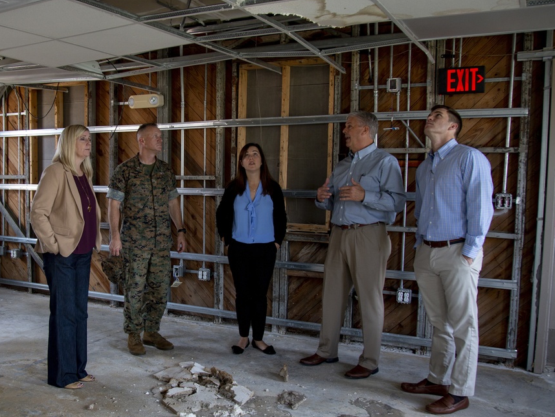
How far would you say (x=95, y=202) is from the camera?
3.48 meters

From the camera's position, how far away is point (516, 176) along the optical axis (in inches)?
156

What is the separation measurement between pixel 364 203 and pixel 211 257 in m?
2.05

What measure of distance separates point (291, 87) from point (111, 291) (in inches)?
119

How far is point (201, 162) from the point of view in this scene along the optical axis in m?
5.25

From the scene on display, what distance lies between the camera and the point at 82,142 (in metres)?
3.34

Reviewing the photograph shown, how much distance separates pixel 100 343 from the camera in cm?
440

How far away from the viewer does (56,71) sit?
4.69 m

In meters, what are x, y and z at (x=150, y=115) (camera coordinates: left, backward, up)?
(1.36, -5.52, 1.00)

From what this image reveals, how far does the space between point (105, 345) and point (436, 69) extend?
3.58m

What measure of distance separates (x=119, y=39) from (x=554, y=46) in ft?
10.3

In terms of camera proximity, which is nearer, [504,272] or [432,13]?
[432,13]

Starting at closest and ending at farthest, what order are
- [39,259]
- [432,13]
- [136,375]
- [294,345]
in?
1. [432,13]
2. [136,375]
3. [294,345]
4. [39,259]

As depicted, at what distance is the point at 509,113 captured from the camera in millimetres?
3903

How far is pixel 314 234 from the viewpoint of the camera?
4645 mm

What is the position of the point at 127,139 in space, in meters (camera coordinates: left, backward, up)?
(1.66, -5.68, 0.77)

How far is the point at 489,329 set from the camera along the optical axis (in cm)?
410

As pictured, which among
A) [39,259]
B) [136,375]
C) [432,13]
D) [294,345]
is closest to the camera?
[432,13]

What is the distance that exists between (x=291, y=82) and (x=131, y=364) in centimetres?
280

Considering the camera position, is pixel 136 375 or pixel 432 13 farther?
pixel 136 375

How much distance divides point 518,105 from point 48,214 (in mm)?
3449

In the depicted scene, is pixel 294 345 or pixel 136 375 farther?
pixel 294 345

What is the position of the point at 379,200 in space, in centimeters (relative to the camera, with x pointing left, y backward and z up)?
(-72, -361, 6)
